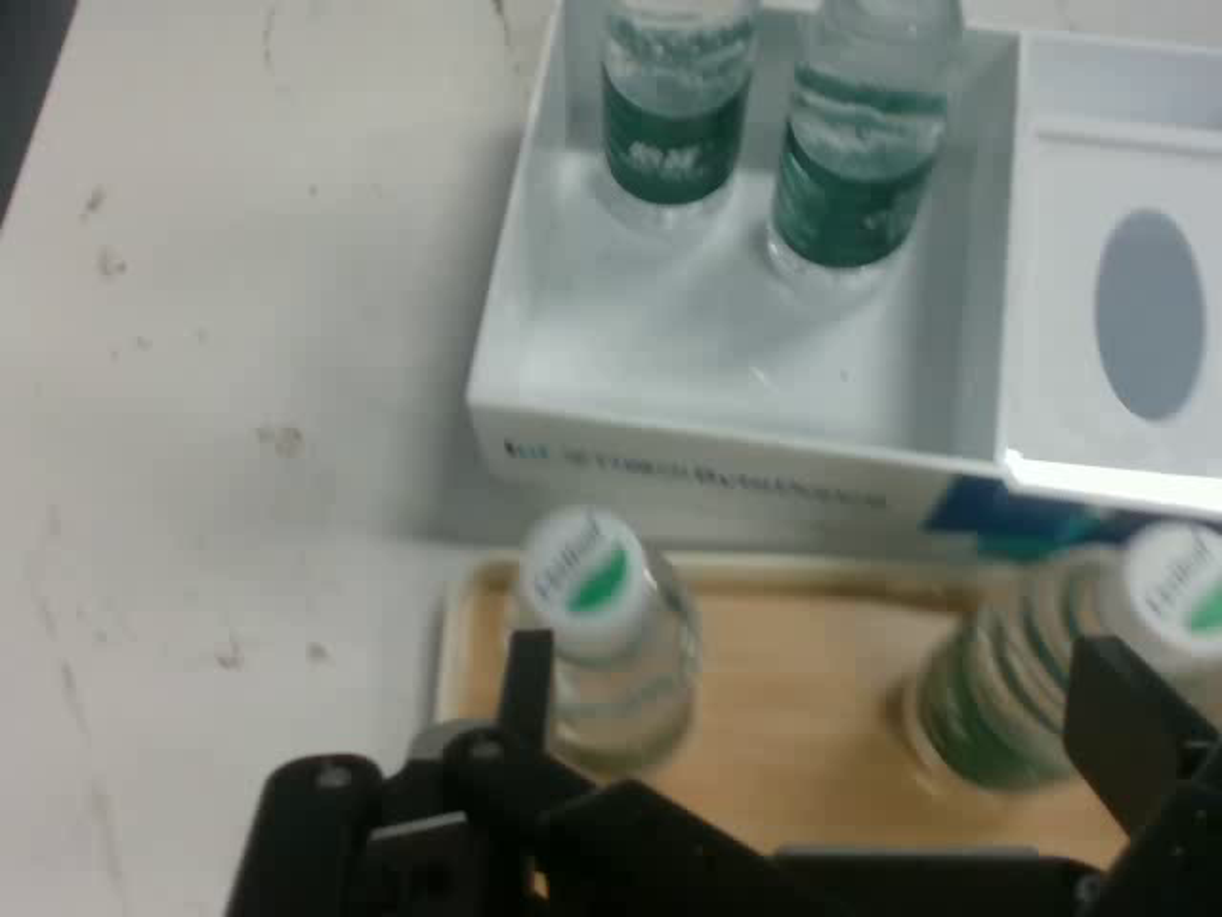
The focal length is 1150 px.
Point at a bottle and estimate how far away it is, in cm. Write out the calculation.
Location: (871, 81)
Endpoints: (786, 134), (935, 159)
Span in pixels = sqrt((935 - 786)^2 + (159 - 134)^2) = 151 px
True span: about 5.6 cm
Distance = focal length * true span / span in pixels = 1150 * 5.6 / 151 = 42.6 cm
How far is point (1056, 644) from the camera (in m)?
0.318
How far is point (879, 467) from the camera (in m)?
0.419
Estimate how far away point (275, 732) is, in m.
0.470
